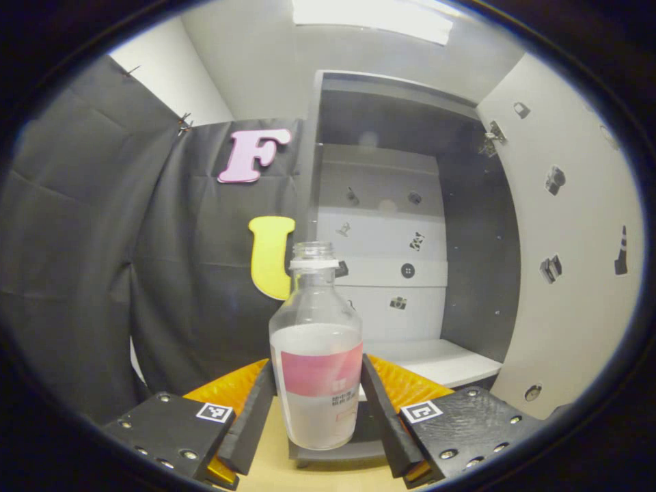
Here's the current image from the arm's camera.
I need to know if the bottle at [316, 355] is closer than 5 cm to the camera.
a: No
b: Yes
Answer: a
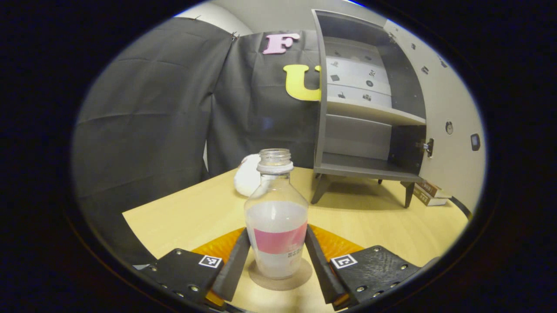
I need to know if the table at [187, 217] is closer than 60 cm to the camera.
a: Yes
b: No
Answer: a
